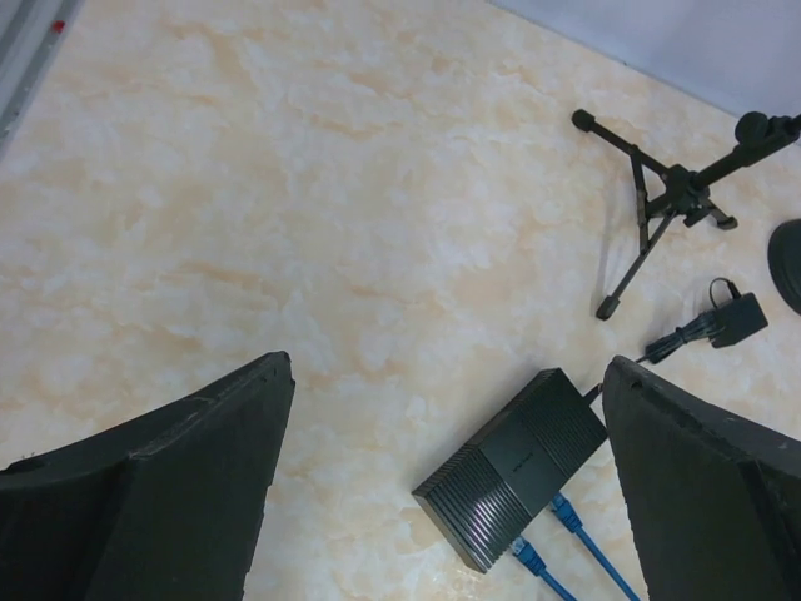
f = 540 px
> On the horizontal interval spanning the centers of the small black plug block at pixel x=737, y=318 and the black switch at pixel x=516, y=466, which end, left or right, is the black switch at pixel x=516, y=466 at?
left
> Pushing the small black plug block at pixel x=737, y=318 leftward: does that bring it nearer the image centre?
yes
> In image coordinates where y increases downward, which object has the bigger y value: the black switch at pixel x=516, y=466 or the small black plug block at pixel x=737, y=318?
the black switch
